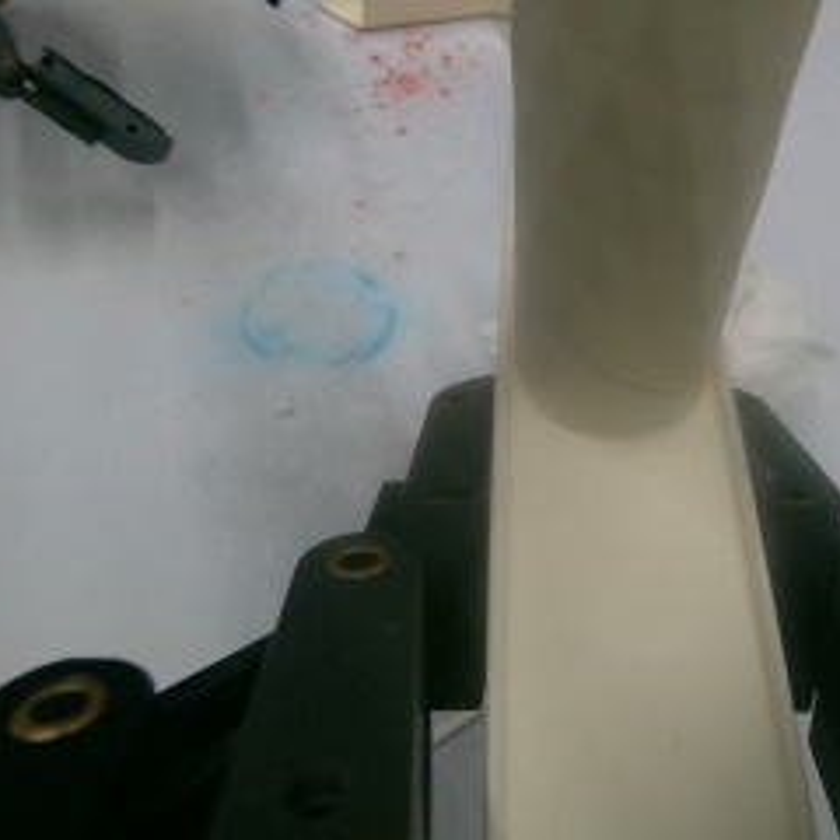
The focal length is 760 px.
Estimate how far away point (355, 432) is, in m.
0.220
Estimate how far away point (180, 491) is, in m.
0.203
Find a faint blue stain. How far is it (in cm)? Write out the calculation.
Position in the image: (316, 316)
Opposite edges: (243, 313), (397, 313)
Span in pixels = 397 - 243 = 154 px
True span: about 4.8 cm
Depth = focal length * true span / span in pixels = 760 * 4.8 / 154 = 23.7 cm
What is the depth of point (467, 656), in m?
0.077
